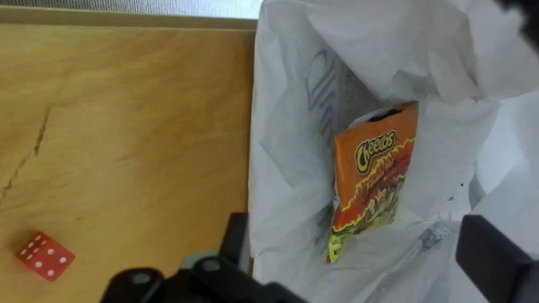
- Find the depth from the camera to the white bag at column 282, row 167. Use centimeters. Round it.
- Looks like 29 centimeters.
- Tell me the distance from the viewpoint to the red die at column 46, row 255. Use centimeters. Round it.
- It's roughly 17 centimeters from the lens.
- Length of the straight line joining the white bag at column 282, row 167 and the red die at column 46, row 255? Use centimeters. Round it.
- Around 16 centimeters, point to point.
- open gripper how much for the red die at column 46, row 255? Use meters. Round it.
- It's about 0.02 meters across.
